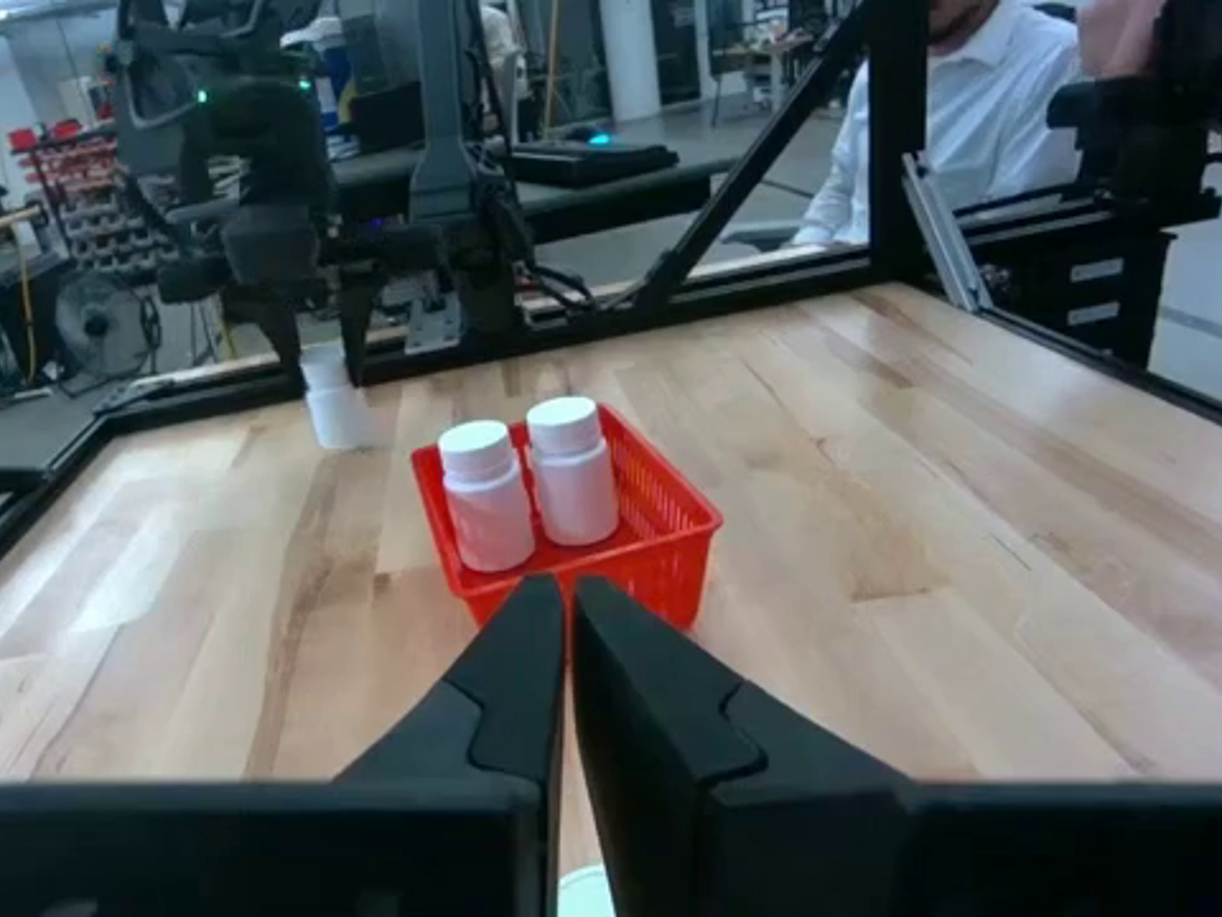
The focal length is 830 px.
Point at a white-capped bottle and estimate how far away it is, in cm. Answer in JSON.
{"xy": [571, 459], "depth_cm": 40.6}
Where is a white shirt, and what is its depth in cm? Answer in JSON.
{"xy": [996, 154], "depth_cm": 90.0}
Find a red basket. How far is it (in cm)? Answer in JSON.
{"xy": [650, 556], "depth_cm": 34.0}
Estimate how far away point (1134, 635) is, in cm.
31.1
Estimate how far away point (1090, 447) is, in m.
0.431
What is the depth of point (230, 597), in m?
0.455
